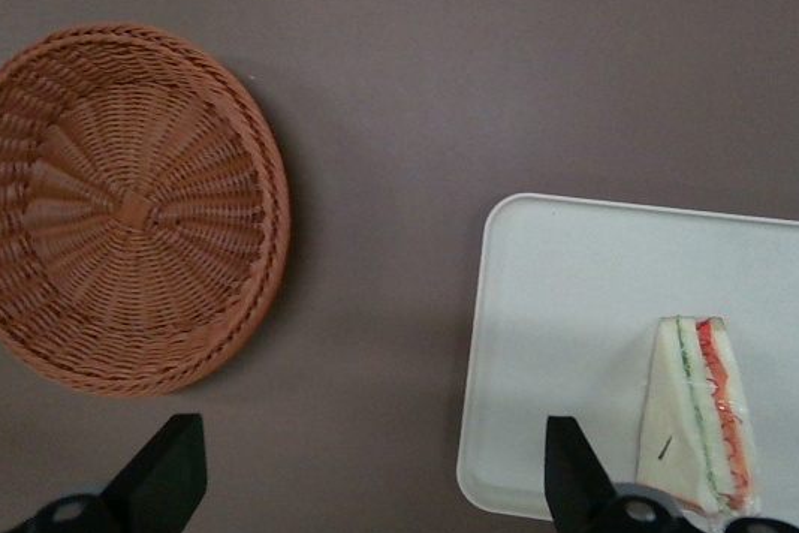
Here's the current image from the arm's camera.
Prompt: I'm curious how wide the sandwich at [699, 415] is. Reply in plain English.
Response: My estimate is 7.9 centimeters.

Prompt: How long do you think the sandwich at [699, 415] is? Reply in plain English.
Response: Roughly 14.6 centimeters.

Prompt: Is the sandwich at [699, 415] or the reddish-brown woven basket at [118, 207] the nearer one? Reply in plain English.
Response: Pretty sure it's the sandwich.

